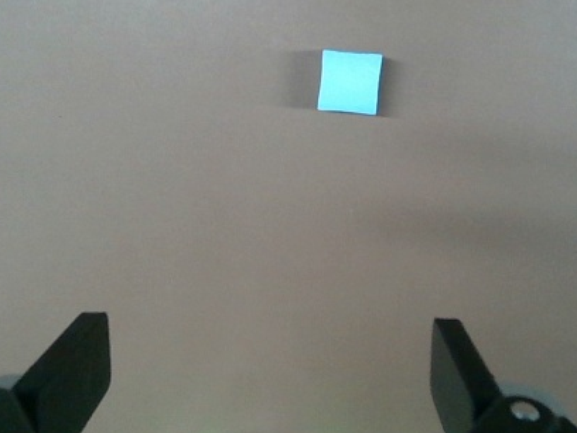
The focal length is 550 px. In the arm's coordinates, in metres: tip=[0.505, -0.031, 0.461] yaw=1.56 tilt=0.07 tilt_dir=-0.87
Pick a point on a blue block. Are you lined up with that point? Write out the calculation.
Blue block: pixel (350, 75)
Spot straight below the gripper: (317, 143)
Gap right in the picture ≈ 0.035 m
Gap up in the picture ≈ 0.075 m
Picture right, in the arm's axes = (cos(yaw), sin(yaw)) = (cos(1.56), sin(1.56)) = (0.011, 1.000)
Picture up, in the arm's axes = (-sin(yaw), cos(yaw)) = (-1.000, 0.011)
Move = gap right · picture right + gap up · picture up = 0.035 · (0.011, 1.000) + 0.075 · (-1.000, 0.011) = (-0.075, 0.036) m
Target = tip + move = (0.505, -0.031) + (-0.075, 0.036) = (0.430, 0.005) m
Length of the move = √((-0.075)² + 0.036²) = 0.083 m
Lined up (within 0.02 m)? 0.083 ≥ 0.02, so no
